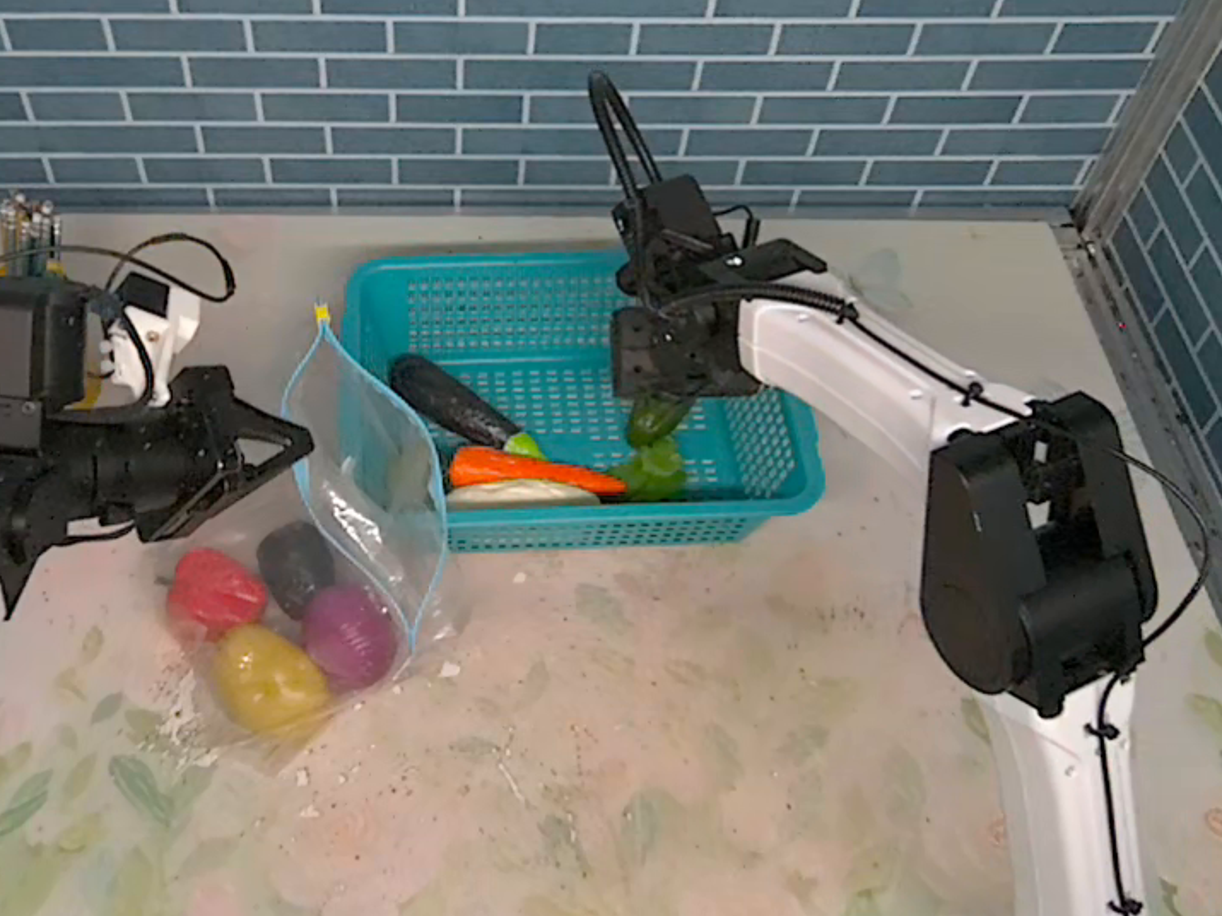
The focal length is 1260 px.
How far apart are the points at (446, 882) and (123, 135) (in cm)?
73.1
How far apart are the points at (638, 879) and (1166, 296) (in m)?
0.752
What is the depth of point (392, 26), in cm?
110.4
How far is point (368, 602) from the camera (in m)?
0.838
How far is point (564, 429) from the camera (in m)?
1.079
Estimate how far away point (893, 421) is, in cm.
64.8
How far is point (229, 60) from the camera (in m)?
1.129
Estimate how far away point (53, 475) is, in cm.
59.1
